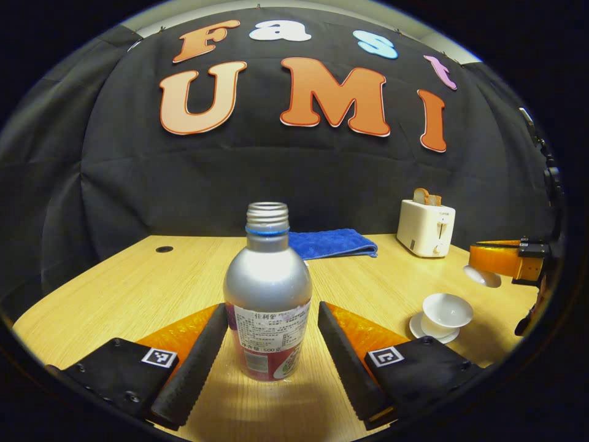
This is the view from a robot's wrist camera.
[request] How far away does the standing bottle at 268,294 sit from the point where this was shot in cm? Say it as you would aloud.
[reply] Ten centimetres.
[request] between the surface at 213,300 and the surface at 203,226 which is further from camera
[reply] The surface at 203,226.
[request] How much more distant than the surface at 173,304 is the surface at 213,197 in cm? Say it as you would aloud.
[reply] Thirty centimetres.
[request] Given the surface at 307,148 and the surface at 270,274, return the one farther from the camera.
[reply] The surface at 307,148.
